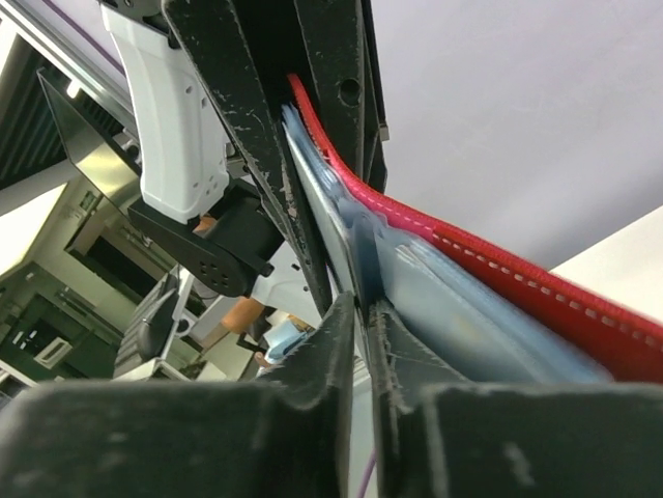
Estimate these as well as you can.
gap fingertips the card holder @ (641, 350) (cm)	8.6
